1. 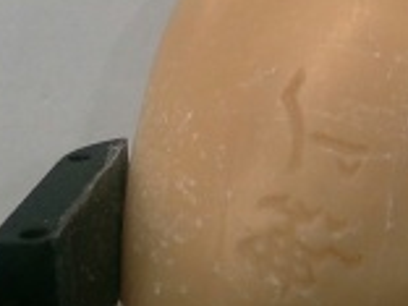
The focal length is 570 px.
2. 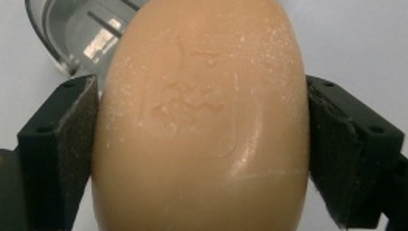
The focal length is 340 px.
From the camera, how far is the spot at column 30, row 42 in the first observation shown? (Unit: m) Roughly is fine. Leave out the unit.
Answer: 0.12
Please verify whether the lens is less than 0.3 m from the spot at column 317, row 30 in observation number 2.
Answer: yep
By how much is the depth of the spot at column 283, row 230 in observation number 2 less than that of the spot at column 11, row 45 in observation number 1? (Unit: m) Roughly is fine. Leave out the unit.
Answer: 0.04
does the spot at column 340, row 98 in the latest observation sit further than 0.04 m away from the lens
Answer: yep
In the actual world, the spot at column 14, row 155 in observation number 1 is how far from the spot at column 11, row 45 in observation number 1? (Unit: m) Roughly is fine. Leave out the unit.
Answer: 0.02
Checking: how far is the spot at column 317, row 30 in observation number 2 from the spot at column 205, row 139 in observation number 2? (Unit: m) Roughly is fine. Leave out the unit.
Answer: 0.16
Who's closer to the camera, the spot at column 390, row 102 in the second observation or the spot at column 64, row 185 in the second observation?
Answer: spot at column 64, row 185 in the second observation
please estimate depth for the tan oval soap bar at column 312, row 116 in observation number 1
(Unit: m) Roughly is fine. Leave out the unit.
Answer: 0.08
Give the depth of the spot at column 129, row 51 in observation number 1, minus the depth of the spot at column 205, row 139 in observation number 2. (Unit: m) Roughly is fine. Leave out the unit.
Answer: 0.04
